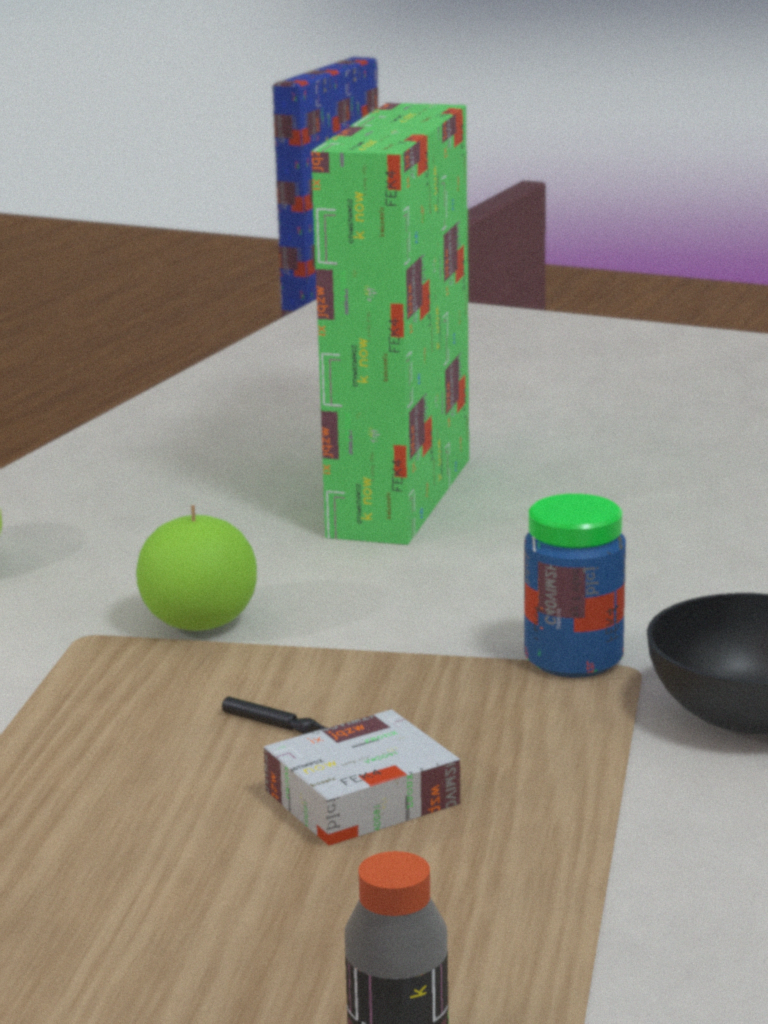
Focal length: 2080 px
Input: What distance is the jar near <574, 585> from the camera at in centimetres? Return JSON.
Output: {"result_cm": 122.7}
Input: What distance is the bottle near <396, 945> from the camera at in centimetres? Return JSON.
Output: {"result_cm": 85.9}
Input: What distance is pixel <443, 750> from the camera at in centimetres? Return JSON.
Output: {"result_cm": 111.1}
